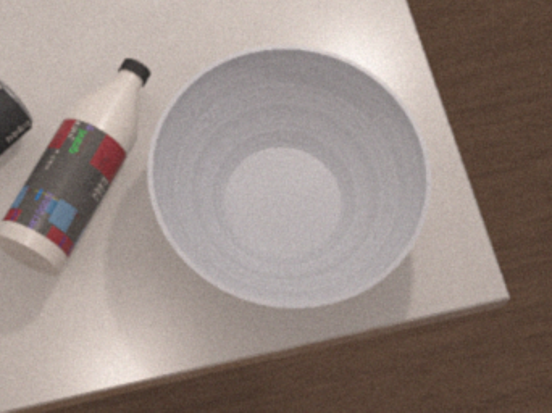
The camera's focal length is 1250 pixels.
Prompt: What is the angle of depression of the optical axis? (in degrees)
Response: 69°

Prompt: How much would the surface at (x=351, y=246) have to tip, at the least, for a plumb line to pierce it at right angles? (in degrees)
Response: 42°

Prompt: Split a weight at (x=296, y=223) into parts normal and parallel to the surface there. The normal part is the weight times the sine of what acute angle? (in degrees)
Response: 90°

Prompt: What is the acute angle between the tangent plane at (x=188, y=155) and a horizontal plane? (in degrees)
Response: 46°

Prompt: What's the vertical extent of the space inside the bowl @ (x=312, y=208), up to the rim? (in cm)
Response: 8 centimetres

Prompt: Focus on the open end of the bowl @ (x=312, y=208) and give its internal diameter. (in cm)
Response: 25 centimetres

